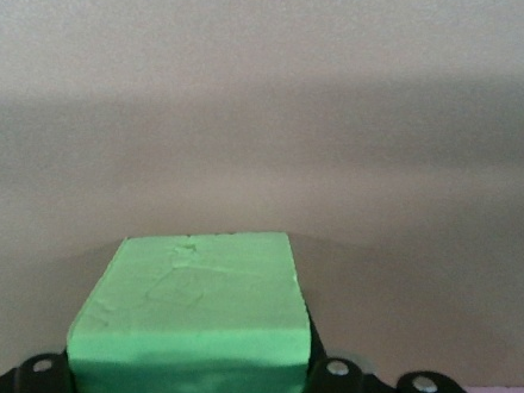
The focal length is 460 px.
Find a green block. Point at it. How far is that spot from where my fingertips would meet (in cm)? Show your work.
Where the fingertips would meet: pixel (203, 337), depth ~ 16.4 cm
Green block: pixel (189, 336), depth ~ 10.7 cm
Forward = object depth - fingertip depth = 10.7 - 16.4 = -5.7 cm
Right of the fingertips ~ 0.0 cm
Down from the fingertips ~ -2.2 cm
Straight-line distance = sqrt(forward**2 + right**2 + down**2) = sqrt((-5.7)**2 + 0.0**2 + (-2.2)**2) = 6.1 cm
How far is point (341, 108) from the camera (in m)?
0.15
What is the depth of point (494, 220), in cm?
16.2
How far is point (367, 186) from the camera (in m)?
0.16
